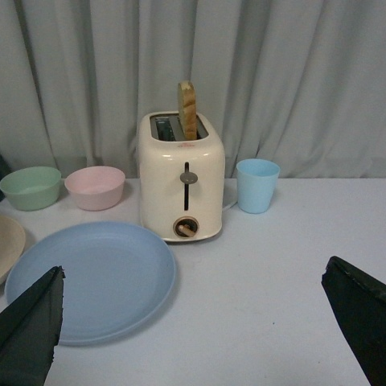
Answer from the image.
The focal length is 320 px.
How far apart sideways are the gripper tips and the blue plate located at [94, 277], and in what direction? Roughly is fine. The TCP must translate sideways to align with the blue plate located at [94, 277], by 0.09 meters left.
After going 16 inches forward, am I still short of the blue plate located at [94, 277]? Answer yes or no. no
